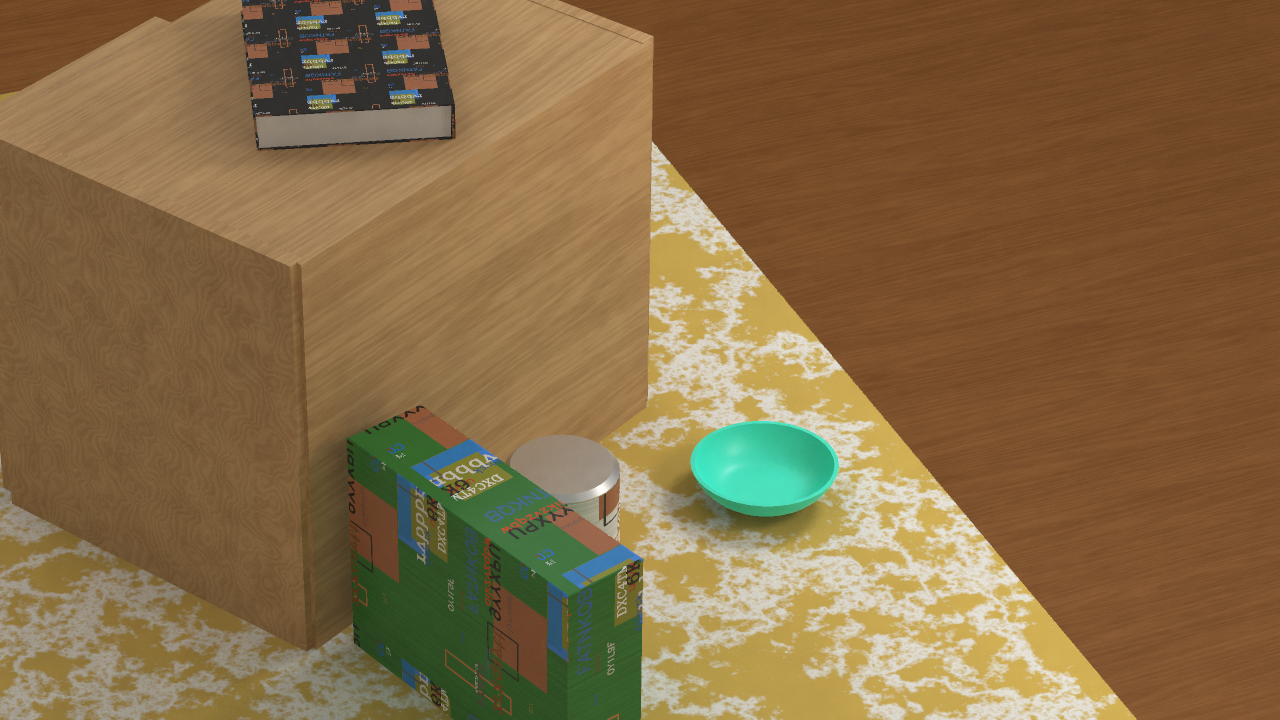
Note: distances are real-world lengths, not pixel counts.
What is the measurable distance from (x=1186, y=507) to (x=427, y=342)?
5.461 feet

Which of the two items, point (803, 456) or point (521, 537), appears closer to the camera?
point (521, 537)

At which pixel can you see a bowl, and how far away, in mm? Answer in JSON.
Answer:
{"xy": [764, 467], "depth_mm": 2694}

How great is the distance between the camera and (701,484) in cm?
264.0

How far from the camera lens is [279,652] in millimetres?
2524

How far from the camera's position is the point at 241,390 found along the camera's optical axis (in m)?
2.447

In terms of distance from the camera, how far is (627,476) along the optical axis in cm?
269.1

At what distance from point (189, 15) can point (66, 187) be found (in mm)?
207

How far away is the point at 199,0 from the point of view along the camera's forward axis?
4.879m

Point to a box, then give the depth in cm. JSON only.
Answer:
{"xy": [487, 582], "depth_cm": 237.6}

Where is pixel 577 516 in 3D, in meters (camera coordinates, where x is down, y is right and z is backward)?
(0.094, -0.038, -2.378)

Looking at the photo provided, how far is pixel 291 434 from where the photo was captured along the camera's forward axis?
243.5 cm

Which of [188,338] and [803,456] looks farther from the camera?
[803,456]

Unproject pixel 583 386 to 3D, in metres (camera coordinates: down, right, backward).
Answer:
(0.018, -0.038, -2.682)

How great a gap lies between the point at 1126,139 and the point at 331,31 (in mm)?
2210

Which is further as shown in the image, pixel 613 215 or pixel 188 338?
pixel 613 215

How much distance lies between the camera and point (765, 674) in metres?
2.512

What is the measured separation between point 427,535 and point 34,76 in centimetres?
242.2

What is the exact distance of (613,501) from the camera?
2.506 metres
